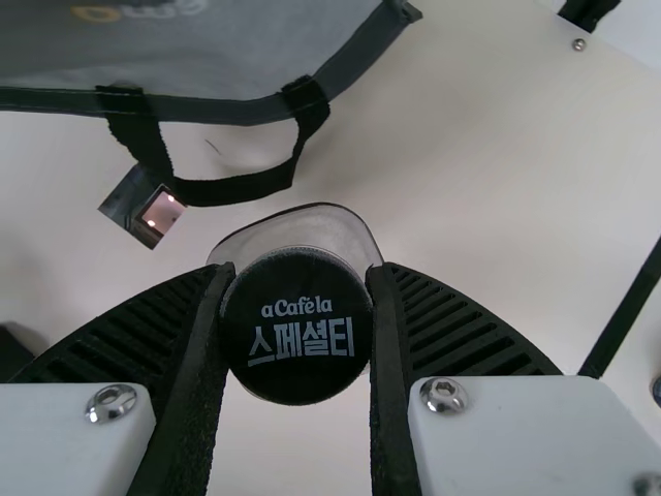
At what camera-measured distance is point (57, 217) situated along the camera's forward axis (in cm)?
38.8

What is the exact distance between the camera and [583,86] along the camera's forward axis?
0.41m

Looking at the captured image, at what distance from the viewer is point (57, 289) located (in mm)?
376

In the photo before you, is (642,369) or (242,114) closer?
(242,114)

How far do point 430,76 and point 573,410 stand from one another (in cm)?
40.5

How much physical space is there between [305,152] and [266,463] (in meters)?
0.28

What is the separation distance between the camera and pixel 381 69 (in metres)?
0.41

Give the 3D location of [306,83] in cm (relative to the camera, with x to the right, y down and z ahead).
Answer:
(-1.7, -11.3, 27.8)

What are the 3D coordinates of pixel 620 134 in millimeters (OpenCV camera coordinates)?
(285, -111, 396)

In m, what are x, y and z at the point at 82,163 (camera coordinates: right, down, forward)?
(-0.246, -0.082, 0.397)

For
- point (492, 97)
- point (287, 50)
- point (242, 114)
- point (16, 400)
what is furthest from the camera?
point (492, 97)

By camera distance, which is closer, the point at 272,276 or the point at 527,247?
the point at 272,276

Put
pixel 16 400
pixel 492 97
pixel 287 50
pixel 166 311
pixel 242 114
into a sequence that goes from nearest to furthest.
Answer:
pixel 16 400 < pixel 166 311 < pixel 242 114 < pixel 287 50 < pixel 492 97

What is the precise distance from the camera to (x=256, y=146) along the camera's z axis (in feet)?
1.31

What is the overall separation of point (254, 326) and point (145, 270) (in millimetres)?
323

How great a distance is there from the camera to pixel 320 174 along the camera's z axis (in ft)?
1.29

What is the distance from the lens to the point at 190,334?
0.287ft

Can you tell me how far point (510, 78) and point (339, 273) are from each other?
40.0cm

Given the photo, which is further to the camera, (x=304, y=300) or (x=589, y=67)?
(x=589, y=67)

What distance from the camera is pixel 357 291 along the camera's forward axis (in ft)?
0.32

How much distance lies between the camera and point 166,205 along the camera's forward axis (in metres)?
0.39

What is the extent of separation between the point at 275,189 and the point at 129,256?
0.15m

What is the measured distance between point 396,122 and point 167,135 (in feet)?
0.74
